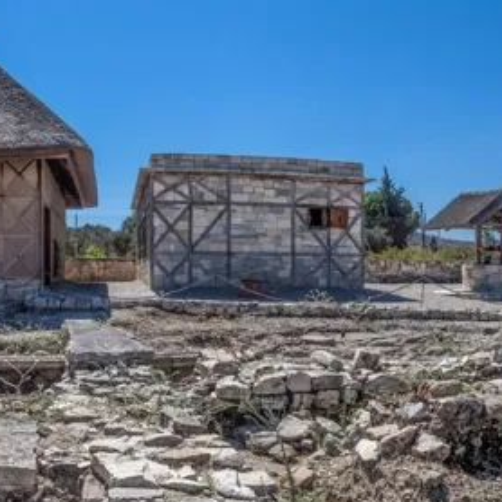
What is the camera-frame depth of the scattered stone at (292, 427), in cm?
712.5
